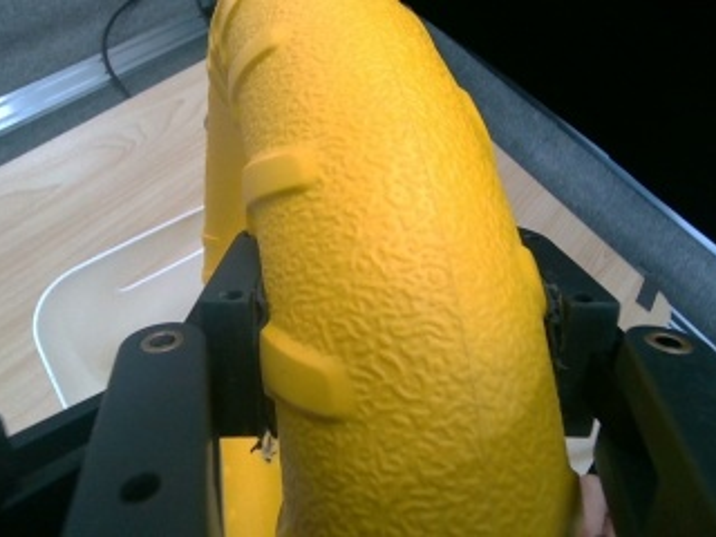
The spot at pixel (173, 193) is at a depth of 0.480 meters.
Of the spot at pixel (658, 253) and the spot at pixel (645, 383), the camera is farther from the spot at pixel (658, 253).
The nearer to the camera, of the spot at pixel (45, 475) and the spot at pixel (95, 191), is the spot at pixel (45, 475).
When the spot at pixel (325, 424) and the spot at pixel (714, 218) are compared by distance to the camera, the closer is the spot at pixel (325, 424).
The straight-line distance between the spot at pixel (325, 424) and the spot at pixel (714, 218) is 1.663 meters.
